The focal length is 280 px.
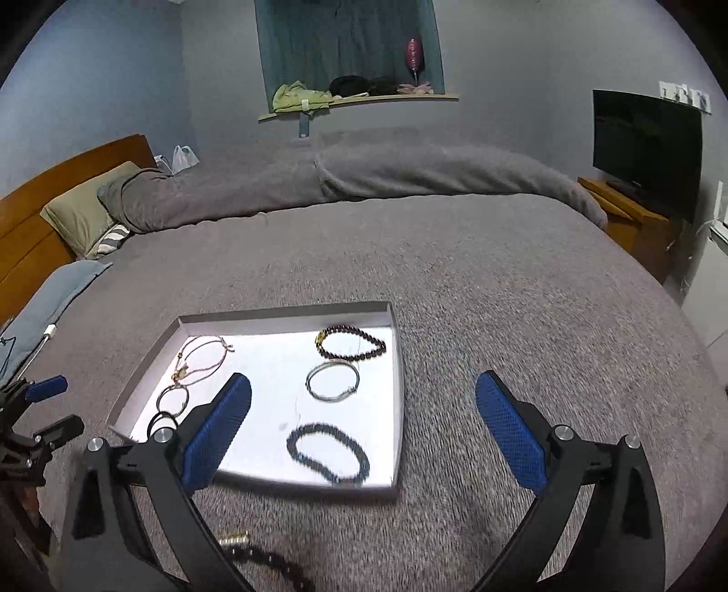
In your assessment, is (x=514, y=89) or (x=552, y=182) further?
(x=514, y=89)

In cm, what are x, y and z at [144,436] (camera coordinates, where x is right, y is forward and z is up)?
(-23.2, 20.4, -14.7)

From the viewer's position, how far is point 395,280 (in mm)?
382

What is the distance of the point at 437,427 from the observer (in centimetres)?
19.8

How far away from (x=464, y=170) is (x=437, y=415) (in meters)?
0.634

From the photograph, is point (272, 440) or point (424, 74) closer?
point (272, 440)

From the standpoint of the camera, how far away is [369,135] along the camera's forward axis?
109.4cm

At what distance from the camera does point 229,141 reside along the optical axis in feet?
6.421

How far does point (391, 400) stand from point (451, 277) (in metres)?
0.204

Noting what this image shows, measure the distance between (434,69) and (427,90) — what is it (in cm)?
21.0

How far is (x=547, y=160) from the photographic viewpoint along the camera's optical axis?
5.877 feet

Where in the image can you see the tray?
(396,366)

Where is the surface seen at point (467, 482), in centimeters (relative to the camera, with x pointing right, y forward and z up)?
(7.6, 15.6, -13.0)

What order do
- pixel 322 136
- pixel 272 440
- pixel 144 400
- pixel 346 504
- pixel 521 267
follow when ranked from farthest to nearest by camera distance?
1. pixel 322 136
2. pixel 521 267
3. pixel 144 400
4. pixel 272 440
5. pixel 346 504

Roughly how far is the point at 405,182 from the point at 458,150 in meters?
0.198

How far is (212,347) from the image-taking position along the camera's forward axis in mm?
315

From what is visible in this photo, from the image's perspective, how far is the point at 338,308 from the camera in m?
0.299

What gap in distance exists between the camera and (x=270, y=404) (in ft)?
0.789
